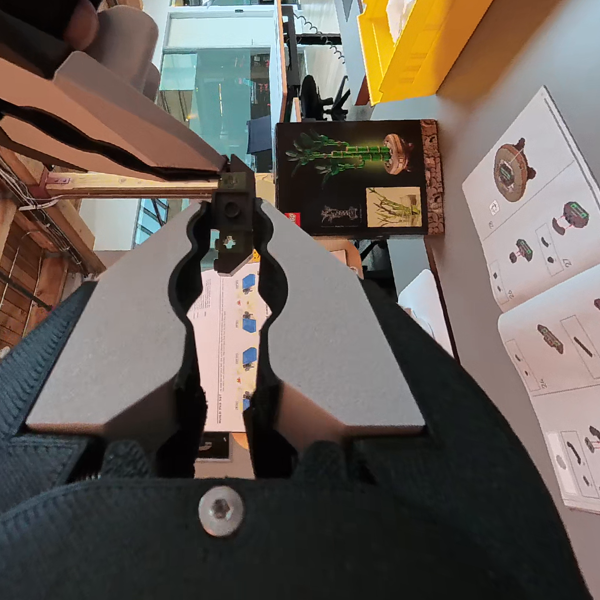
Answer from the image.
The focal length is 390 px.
Prompt: Where along the depth axis is point (x=139, y=105), counting from the camera, in mm? Roughly is fine. Answer in JSON.
Response: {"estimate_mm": 120}

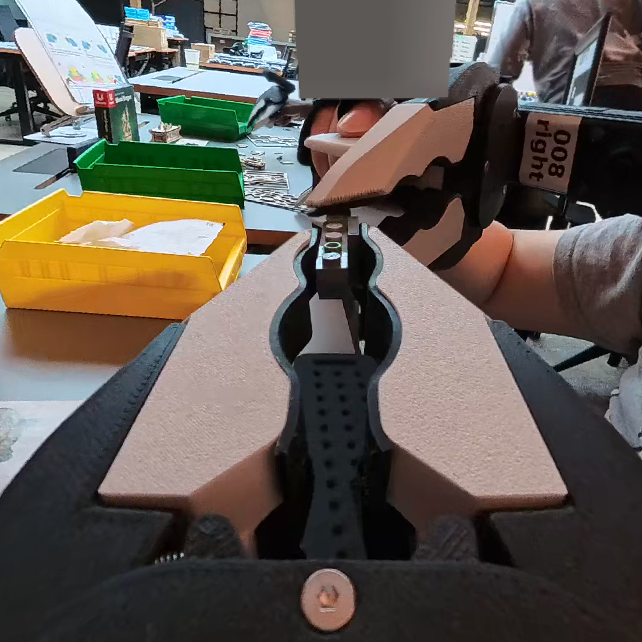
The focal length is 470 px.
Prompt: Where along the depth axis is the black perforated mat at pixel (x=332, y=441), counting from the camera, in mm? Roughly is fine. Answer in JSON.
Response: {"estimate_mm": 453}

